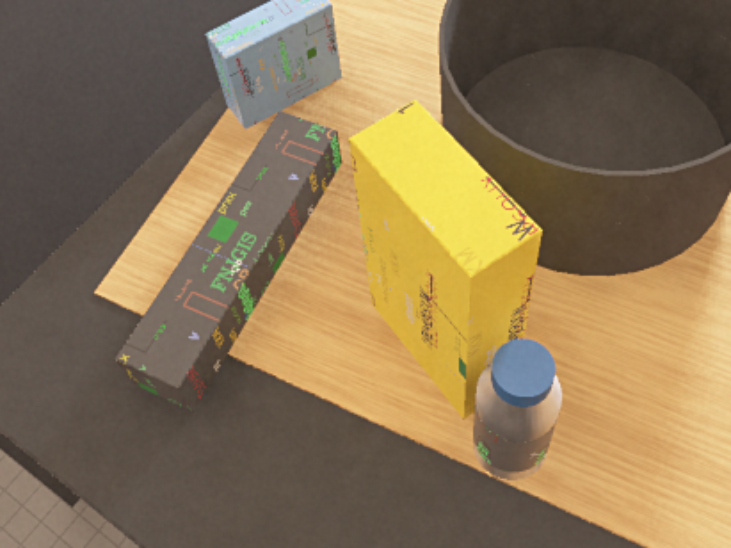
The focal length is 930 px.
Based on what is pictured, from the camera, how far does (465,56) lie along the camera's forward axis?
624 millimetres

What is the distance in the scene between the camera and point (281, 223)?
58.4cm

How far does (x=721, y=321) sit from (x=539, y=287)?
111mm

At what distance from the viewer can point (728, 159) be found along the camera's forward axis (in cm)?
50.1

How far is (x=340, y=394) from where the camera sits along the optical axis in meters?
0.563

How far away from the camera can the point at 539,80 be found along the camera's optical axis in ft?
2.179

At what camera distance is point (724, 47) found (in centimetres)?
59.7

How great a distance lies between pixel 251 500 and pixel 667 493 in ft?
0.762

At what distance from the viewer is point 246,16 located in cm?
61.6

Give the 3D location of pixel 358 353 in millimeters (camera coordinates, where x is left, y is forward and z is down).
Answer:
(4, 575, 48)

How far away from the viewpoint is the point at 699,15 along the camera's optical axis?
0.602 meters

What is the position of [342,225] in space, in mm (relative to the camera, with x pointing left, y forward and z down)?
(15, 621, -33)

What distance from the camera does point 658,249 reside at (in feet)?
1.867

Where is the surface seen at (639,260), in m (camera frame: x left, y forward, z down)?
(-0.169, 0.574, -0.008)
